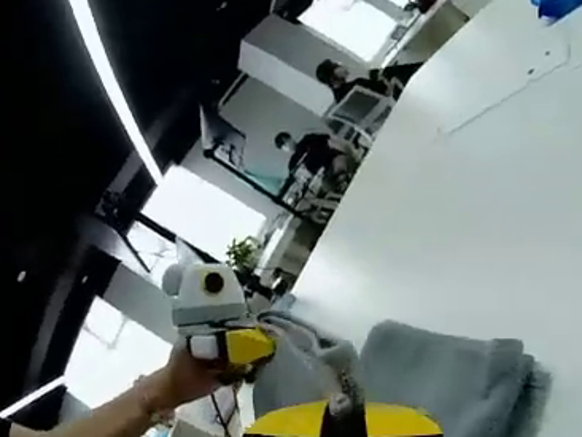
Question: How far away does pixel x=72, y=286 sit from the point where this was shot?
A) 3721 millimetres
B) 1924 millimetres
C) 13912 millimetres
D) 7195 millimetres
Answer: A) 3721 millimetres

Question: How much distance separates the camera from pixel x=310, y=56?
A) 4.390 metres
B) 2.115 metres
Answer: A) 4.390 metres

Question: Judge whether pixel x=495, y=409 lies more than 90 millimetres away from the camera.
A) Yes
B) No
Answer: A) Yes

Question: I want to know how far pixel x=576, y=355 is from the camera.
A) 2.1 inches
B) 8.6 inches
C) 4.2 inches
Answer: C) 4.2 inches

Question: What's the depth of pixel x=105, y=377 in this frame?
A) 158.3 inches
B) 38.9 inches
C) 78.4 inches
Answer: A) 158.3 inches

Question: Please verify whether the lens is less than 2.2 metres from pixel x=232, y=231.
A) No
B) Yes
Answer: A) No

